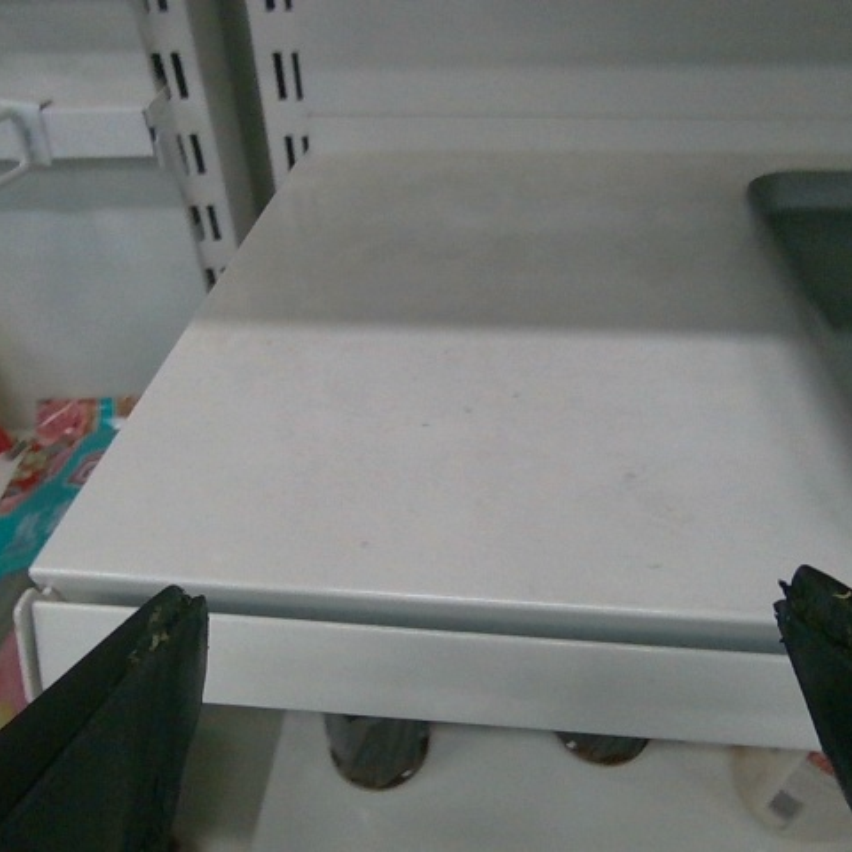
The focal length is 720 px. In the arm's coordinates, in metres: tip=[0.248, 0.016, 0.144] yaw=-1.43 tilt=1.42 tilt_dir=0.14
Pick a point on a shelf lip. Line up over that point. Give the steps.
Shelf lip: pixel (426, 666)
Going straight down, the gripper lands at: (476, 841)
Gap right in the image ≈ -0.010 m
Gap up in the image ≈ 0.050 m
Image right, in the arm's axes = (cos(yaw), sin(yaw)) = (cos(-1.43), sin(-1.43)) = (0.140, -0.990)
Image up, in the arm's axes = (-sin(yaw), cos(yaw)) = (0.990, 0.140)
Move = gap right × image right + gap up × image up = -0.010 × (0.140, -0.990) + 0.050 × (0.990, 0.140) = (0.048, 0.017) m
New position = tip + move = (0.248, 0.016) + (0.048, 0.017) = (0.296, 0.033) m
Distance to move = √(0.048² + 0.017²) = 0.051 m
Lined up before the move (within 0.02 m)? 0.051 ≥ 0.02, so no
